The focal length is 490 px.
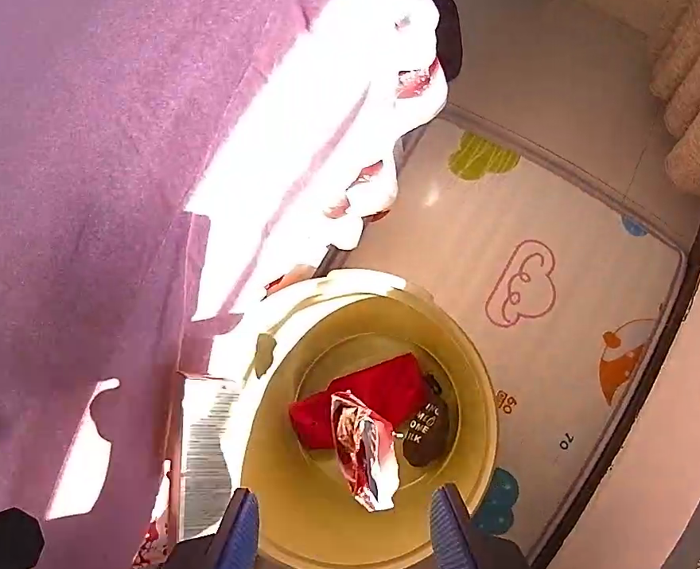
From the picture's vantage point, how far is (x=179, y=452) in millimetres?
407

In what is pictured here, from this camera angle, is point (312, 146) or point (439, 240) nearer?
point (312, 146)

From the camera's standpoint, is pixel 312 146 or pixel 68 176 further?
pixel 312 146

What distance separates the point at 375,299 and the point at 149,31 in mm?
422

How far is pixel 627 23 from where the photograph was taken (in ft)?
2.514

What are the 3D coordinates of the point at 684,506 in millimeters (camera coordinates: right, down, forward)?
(289, 172, 312)

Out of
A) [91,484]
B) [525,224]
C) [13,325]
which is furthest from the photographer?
[525,224]

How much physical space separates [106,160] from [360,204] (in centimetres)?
33.9

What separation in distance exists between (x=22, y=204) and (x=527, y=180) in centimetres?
67.9

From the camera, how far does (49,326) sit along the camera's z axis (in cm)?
24.0

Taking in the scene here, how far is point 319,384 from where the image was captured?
681 millimetres

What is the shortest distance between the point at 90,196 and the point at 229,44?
0.387 feet

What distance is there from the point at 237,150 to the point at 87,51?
0.120 meters

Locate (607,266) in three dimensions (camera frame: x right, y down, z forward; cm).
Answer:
(38.6, -4.0, 66.7)

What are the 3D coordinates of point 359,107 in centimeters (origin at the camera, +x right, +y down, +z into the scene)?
(0.8, -14.4, 37.7)

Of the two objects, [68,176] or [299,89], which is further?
[299,89]

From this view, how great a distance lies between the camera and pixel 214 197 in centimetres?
30.5

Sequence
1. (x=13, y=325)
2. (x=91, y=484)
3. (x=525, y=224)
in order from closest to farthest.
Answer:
(x=13, y=325), (x=91, y=484), (x=525, y=224)

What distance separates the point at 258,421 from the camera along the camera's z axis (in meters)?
0.562

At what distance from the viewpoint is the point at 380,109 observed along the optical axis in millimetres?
417

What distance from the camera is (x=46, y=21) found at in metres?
0.265

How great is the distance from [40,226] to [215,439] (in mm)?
288

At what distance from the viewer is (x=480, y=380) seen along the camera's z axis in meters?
0.411
